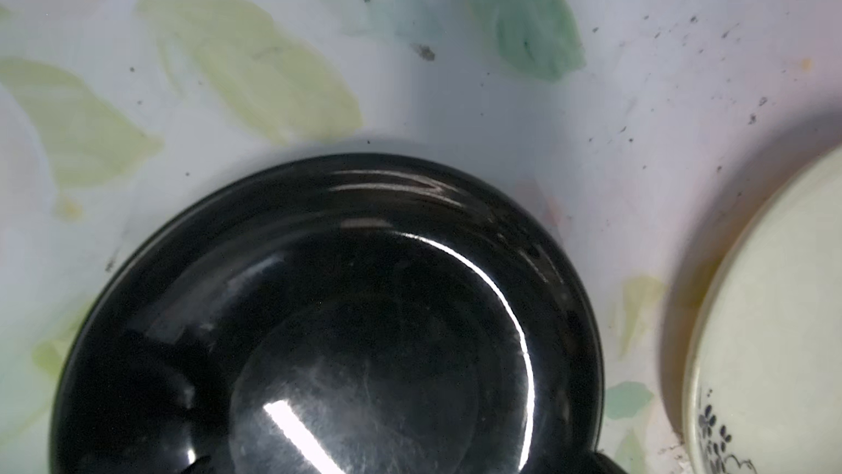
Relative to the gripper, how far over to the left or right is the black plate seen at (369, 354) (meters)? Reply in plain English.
Maybe 0.008 m to the left.
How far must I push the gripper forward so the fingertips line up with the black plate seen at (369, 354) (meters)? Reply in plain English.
Roughly 0.029 m.
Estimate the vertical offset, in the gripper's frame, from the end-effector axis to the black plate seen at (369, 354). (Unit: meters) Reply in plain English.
The black plate seen at (369, 354) is 0.011 m up.
